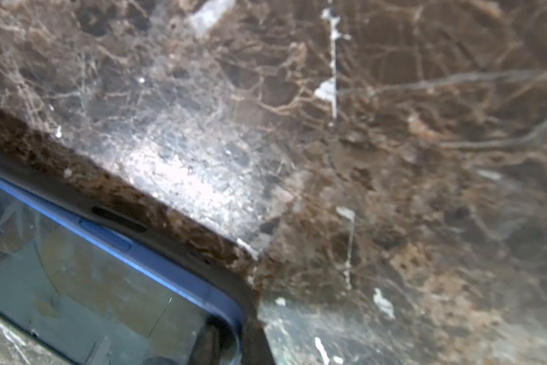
For the next grasp on the blue-edged phone near (68,268), shift left or shift right?
=> Left
Forward gap along the gripper's axis between gripper tips and the blue-edged phone near (68,268)?
=> 2.6cm
